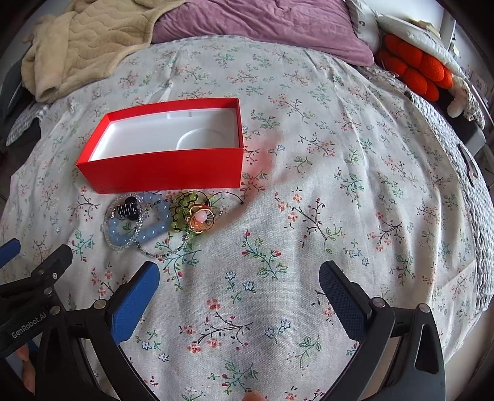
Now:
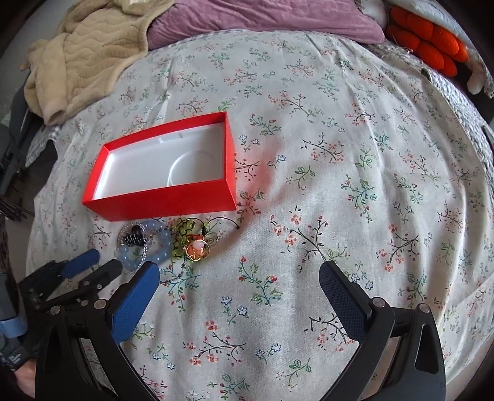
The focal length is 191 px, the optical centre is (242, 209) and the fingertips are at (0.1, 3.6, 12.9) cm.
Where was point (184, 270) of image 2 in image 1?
[184, 244]
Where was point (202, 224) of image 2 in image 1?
[205, 198]
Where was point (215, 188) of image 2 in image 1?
[230, 158]
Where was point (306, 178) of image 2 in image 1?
[304, 166]
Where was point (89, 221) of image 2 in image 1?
[74, 192]
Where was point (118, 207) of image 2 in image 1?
[114, 175]
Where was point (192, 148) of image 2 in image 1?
[200, 126]
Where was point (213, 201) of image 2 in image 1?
[219, 174]
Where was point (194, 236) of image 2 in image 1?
[200, 206]
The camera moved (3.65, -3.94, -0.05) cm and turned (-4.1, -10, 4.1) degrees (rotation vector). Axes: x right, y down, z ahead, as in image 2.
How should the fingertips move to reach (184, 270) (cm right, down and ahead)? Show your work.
In image 1: (184, 244)
Lens distortion: too large to triangulate
Estimated depth ≈ 18.2 cm
Right of the camera ≈ -5.9 cm
Down from the camera ≈ 6.3 cm
From the fingertips = (right, down, depth) - fingertips = (-5.9, 6.3, 18.2) - (0.1, 3.6, 12.9) = (-6.0, 2.7, 5.3) cm
Is that point where the fingertips would close? no
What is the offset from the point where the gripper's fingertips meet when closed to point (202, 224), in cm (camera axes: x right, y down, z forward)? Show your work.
In image 1: (205, 198)
Lens distortion: small
Corrected for the turn = (205, 198) rotated by (4.1, 10, -4.1) degrees = (237, 186)
Parallax in y = 186 - 224 = -38 px
Pixels from centre = 186 - 209 = -23 px
Depth = (focal length * move down - pixels from centre * move ahead) / parallax = (191 * (-3.94) - (-23) * (-0.05)) / (-38) = (-752.54 - 1.15) / (-38) = -753.69 / (-38) = 19.8 cm
Right of the camera = (x - centre x) * depth / focal length = (202 - 242) * 19.8 / 191 = -4.1 cm
Down from the camera = (y - centre y) * depth / focal length = (224 - 209) * 19.8 / 191 = 1.6 cm
From the fingertips = (right, down, depth) - fingertips = (-4.1, 1.6, 19.8) - (0.1, 3.6, 12.9) = (-4.2, -2.0, 6.9) cm
Is that point where the fingertips would close? no
